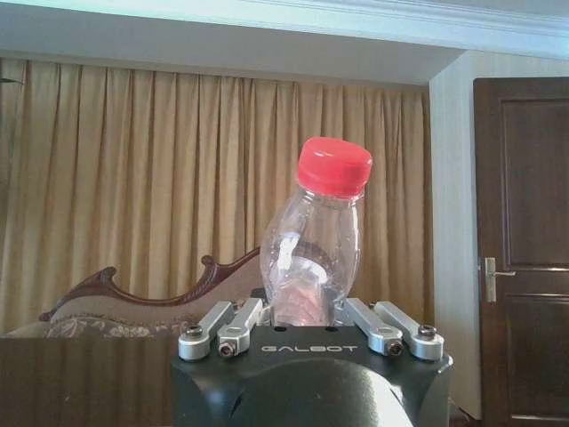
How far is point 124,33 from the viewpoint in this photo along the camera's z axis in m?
2.088

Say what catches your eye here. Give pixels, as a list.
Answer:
- bottle (313,250)

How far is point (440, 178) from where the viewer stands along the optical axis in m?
2.369

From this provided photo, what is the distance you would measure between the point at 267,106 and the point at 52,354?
2.389 meters

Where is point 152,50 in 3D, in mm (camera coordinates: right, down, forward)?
(-851, -1094, 2290)

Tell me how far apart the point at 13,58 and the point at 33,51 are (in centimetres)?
32.8

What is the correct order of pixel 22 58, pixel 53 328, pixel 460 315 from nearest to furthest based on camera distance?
pixel 53 328 → pixel 460 315 → pixel 22 58

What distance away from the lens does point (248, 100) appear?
2787 millimetres

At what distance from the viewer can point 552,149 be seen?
192.5 centimetres

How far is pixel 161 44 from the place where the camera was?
2.207 metres

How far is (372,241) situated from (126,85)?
2.274 m

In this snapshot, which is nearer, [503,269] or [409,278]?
[503,269]

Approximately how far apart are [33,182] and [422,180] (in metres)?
3.023

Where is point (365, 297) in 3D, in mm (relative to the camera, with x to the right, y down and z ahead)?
(651, 631, 2653)

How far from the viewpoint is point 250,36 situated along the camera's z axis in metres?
2.078

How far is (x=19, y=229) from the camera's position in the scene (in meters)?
2.458

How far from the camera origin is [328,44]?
2149 millimetres

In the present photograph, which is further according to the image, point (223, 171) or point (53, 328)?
point (223, 171)
